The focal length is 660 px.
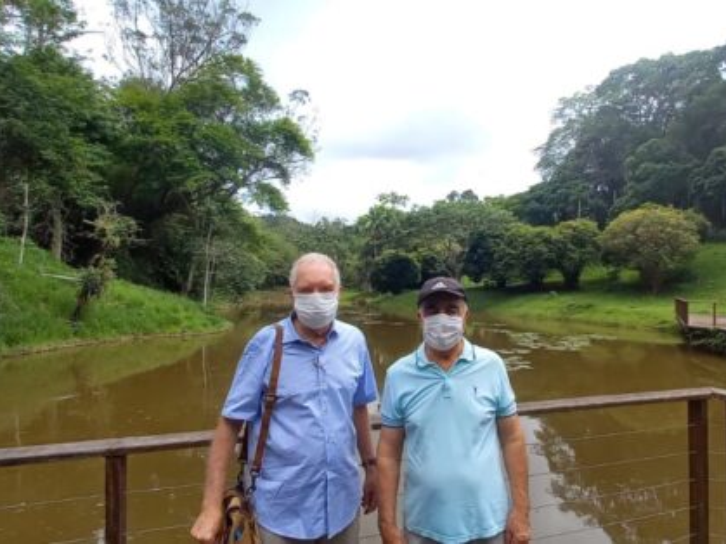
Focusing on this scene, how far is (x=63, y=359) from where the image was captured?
50.6ft

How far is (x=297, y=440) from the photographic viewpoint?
1.88 meters

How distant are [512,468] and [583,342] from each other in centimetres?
1804

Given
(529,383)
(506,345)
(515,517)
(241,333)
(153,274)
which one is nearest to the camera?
(515,517)

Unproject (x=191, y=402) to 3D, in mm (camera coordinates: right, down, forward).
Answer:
(-2703, 2092, 10858)

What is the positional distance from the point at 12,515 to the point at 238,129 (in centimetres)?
2241

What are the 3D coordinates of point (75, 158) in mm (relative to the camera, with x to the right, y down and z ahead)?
(-6345, -2532, 15429)

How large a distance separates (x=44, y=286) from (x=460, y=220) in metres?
27.8

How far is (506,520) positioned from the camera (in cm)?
190

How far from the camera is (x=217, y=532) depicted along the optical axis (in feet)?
5.98

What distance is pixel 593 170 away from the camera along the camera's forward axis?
158 ft

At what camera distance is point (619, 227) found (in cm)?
2872

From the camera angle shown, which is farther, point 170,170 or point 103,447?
point 170,170

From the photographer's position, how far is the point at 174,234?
27041 mm

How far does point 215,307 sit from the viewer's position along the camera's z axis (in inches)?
1154

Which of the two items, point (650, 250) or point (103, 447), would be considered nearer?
point (103, 447)

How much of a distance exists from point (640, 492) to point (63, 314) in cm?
1627

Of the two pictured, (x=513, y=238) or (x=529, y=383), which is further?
(x=513, y=238)

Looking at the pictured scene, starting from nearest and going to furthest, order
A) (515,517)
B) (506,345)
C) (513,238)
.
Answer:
(515,517) → (506,345) → (513,238)

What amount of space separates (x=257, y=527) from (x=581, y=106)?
58734 mm

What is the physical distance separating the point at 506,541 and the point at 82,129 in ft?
65.9

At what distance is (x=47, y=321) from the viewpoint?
17322mm

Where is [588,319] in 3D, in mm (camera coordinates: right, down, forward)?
(9153, 1935, 25815)
